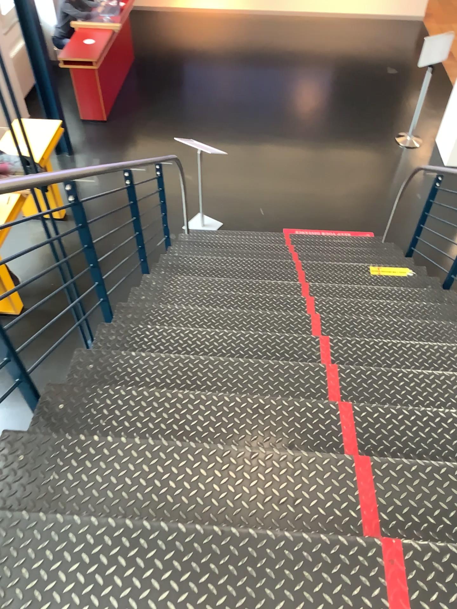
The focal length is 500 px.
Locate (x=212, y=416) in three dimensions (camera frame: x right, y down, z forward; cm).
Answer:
(-6, 43, 183)

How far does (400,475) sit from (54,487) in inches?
40.1

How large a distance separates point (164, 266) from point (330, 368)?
213cm

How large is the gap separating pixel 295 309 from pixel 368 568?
1.90m

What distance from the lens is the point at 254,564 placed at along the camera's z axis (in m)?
1.19

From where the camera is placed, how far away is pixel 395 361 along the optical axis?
92.4 inches

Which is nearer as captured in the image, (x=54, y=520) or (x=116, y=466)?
(x=54, y=520)

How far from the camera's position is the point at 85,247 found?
245 cm

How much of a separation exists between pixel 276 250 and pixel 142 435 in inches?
122

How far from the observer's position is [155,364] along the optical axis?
2.23 m

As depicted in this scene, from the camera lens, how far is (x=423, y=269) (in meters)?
4.01

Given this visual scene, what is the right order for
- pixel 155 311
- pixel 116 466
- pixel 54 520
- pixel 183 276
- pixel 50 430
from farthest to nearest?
pixel 183 276
pixel 155 311
pixel 50 430
pixel 116 466
pixel 54 520

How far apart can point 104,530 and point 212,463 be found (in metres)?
0.41

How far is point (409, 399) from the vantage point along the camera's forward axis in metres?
1.98

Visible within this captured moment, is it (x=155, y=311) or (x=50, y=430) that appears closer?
(x=50, y=430)

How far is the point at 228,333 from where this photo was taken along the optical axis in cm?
259

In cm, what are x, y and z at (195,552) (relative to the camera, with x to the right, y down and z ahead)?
(-8, 60, 120)

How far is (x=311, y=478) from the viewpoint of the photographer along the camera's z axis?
1.50m

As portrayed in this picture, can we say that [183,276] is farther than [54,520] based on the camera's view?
Yes

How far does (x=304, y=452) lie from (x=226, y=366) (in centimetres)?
67

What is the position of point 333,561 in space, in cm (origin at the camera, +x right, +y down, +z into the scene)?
(25, 63, 120)

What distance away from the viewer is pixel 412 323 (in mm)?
2850

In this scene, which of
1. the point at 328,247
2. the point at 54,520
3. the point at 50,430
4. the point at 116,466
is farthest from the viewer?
the point at 328,247
